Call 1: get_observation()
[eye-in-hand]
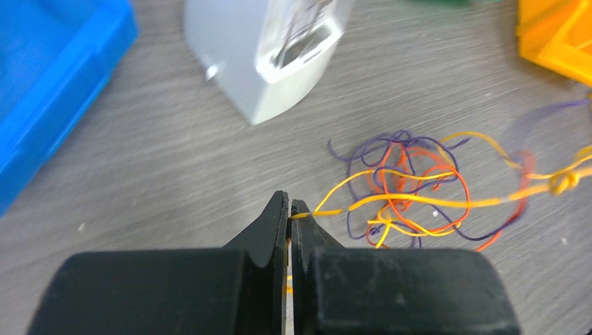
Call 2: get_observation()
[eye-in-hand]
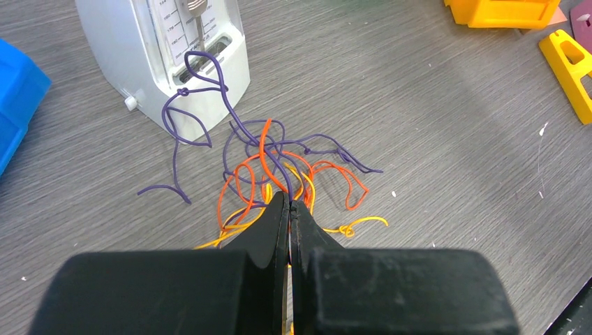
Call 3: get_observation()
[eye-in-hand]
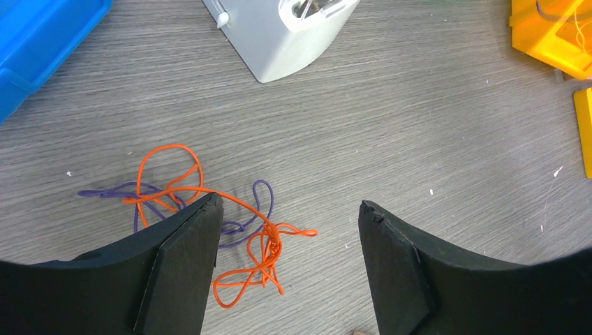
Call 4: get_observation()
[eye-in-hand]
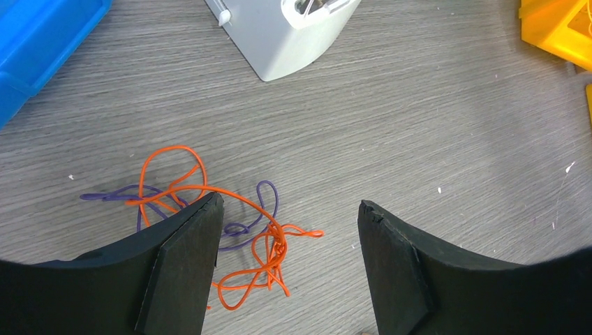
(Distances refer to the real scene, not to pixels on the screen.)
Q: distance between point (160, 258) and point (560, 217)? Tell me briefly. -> It's about 467 mm.
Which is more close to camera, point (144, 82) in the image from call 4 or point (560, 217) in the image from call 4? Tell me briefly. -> Point (144, 82) in the image from call 4.
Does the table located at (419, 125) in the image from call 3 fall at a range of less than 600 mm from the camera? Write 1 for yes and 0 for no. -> 1
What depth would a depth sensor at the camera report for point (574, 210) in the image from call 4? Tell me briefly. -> Depth: 383 mm.
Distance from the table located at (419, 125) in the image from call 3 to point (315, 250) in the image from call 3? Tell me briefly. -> ~170 mm
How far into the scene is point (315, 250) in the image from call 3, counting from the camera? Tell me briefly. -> Roughly 248 mm.
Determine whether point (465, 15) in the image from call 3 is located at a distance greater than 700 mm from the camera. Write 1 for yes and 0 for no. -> 0
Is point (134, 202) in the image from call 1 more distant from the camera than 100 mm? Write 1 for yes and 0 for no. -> 1
